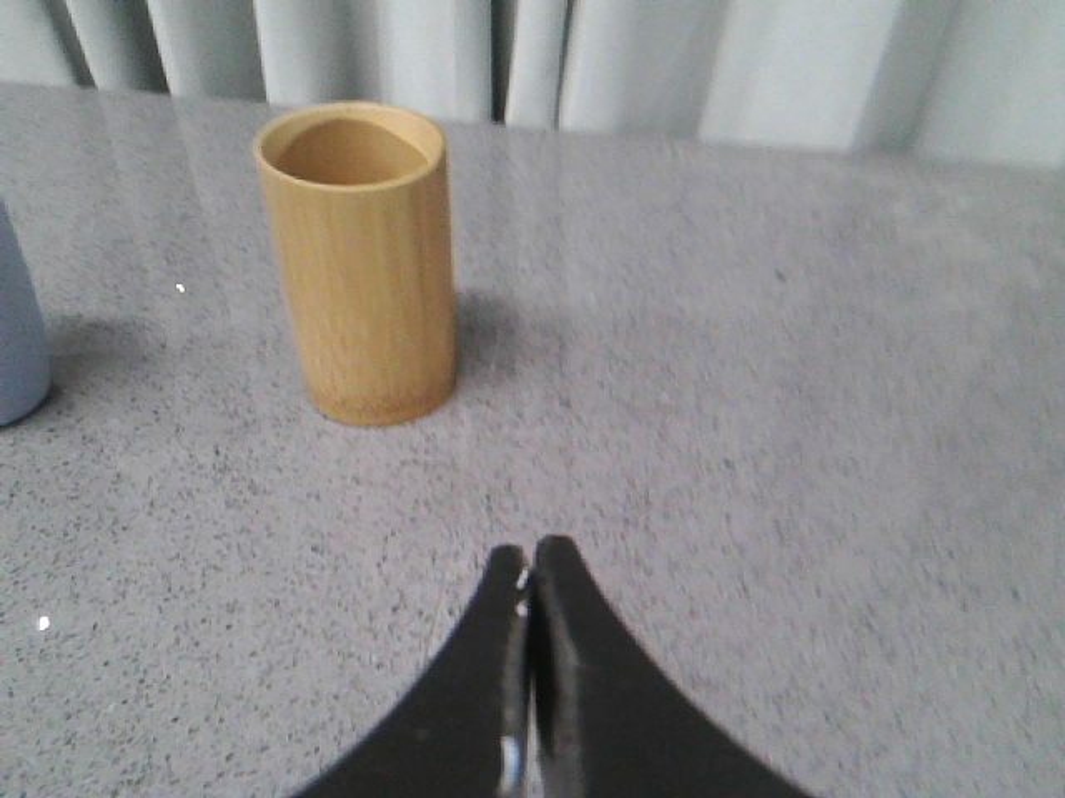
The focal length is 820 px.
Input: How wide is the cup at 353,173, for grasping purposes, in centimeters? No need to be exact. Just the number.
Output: 7
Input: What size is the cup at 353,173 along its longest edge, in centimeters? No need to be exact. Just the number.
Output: 15
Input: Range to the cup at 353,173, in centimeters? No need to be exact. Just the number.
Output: 39
